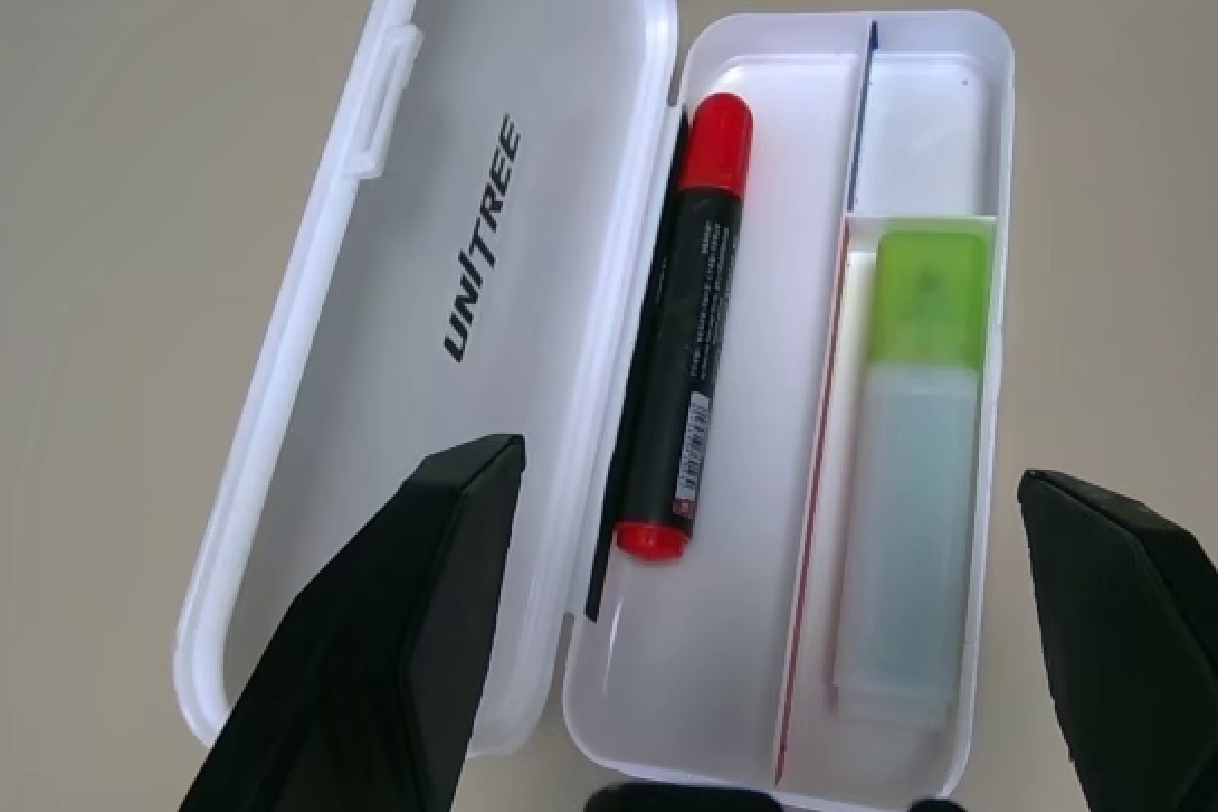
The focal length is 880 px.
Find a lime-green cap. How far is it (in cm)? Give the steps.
Location: (930, 276)
Edge pixels: (874, 294), (985, 302)
Apparent size = √((985 − 874)² + (302 − 294)²) = 111 px
Real size ≈ 2.6 cm
Distance = focal length × real size / apparent size = 880 × 2.6 / 111 = 20.6 cm
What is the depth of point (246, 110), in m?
0.295
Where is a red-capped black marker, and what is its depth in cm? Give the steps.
Location: (678, 388)
Edge pixels: (657, 321), (721, 333)
Apparent size = √((721 − 657)² + (333 − 321)²) = 65 px
Real size ≈ 1.6 cm
Distance = focal length × real size / apparent size = 880 × 1.6 / 65 = 21.7 cm
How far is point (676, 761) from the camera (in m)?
0.193
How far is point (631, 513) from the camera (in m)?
0.201
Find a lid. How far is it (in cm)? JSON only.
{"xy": [488, 260], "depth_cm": 18.0}
